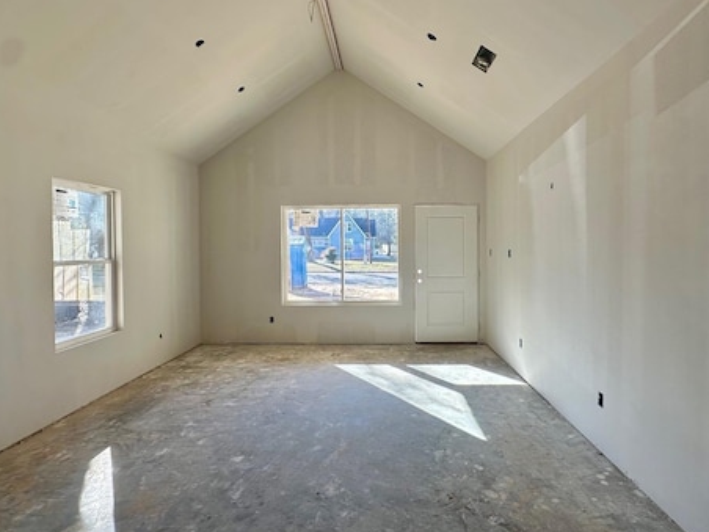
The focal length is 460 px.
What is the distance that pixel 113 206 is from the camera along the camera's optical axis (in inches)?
196

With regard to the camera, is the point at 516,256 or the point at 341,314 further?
the point at 341,314

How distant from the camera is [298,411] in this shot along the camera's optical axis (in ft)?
13.6

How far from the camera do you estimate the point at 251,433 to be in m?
3.68

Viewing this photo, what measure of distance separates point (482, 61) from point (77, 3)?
3080 mm

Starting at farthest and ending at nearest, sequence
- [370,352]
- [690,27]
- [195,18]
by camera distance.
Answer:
[370,352] → [195,18] → [690,27]

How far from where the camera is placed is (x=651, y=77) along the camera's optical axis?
97.1 inches

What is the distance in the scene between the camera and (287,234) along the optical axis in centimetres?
707

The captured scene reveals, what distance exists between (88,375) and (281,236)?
3.23 metres

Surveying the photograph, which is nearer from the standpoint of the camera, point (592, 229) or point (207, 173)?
point (592, 229)

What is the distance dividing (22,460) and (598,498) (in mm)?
3673

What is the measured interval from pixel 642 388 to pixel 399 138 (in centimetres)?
492

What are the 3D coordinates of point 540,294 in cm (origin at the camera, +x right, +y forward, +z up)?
(179, 443, -27)

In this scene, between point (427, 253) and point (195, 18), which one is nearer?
point (195, 18)

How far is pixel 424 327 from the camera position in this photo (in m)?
6.86

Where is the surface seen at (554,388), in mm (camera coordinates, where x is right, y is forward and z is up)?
(1769, 4086, -1074)

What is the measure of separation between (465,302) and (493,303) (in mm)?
539

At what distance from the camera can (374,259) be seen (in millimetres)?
7049

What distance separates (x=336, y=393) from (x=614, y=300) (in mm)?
2713

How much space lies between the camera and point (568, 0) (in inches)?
105

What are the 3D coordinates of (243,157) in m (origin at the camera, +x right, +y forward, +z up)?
(-1.64, 6.91, 1.62)

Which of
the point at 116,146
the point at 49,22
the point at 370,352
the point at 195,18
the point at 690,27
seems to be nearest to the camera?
the point at 690,27

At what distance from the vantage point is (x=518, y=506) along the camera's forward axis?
8.49ft
